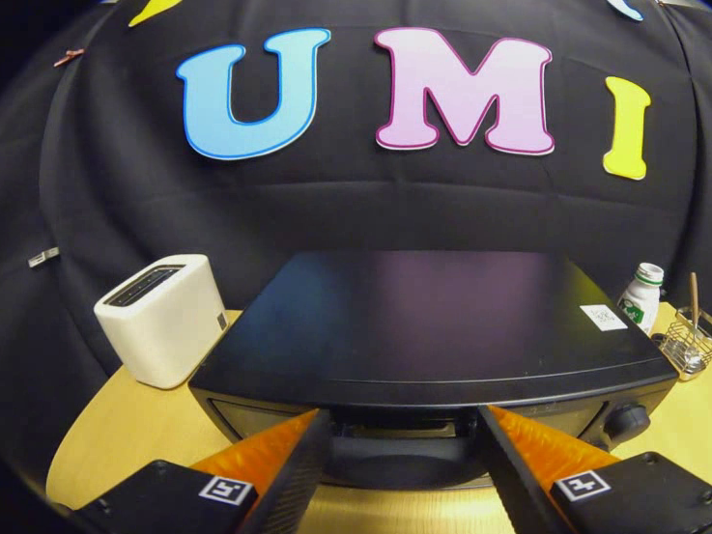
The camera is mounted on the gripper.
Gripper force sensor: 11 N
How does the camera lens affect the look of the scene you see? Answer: Wide-angle, fisheye-like distortion
how about the surface at (361, 49), is it farther than 200 millimeters from the camera Answer: Yes.
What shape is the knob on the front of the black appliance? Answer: Round
quick check: the surface at (216, 298) or the surface at (420, 475) closer to cam? Answer in a sentence. Answer: Between the surface at (420, 475) and the surface at (216, 298), the nearer to the camera turns out to be the surface at (420, 475).
Now find how far the surface at (225, 391) is from the white toaster at pixel (160, 317). Give it in mm. Answer in a sentence. Answer: distance from the white toaster at pixel (160, 317) to the surface at (225, 391) is roughly 284 millimeters
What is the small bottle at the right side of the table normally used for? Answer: Holding a drink or liquid
Would you say the bottle at pixel (642, 296) is behind the white toaster at pixel (160, 317), depth-wise, from the camera's view? Answer: No.
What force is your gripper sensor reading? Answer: 11 N
